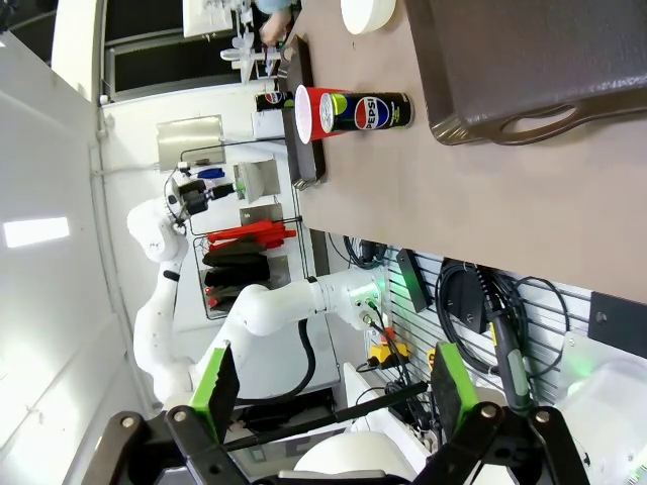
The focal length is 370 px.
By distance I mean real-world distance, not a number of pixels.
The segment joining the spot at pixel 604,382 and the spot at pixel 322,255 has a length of 4.047 m.
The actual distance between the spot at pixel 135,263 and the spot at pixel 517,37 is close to 4.508 m.
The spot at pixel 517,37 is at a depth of 0.251 m.
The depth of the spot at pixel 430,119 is 0.375 m.
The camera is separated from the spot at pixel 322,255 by 4.343 m.
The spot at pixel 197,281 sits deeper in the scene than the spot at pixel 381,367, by 3.396 m.
